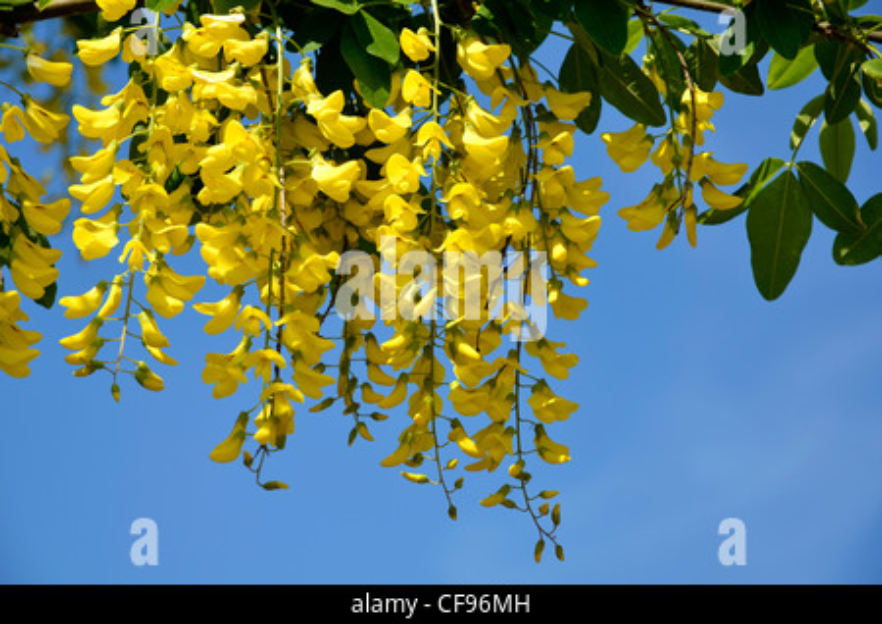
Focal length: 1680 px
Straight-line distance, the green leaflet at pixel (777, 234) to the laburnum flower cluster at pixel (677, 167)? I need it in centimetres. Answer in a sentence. It comes to 9.3 cm.
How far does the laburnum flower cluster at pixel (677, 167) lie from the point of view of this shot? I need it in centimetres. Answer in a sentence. It's roughly 61.1 cm from the lens.
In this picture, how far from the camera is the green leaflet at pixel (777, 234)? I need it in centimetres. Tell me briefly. Depth: 68.5 cm.
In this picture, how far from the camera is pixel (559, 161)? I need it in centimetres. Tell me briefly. Around 60.4 cm.
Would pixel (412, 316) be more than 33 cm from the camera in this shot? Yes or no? yes
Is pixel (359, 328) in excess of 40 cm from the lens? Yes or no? yes
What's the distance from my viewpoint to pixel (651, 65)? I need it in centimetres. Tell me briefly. Close to 65.9 cm.
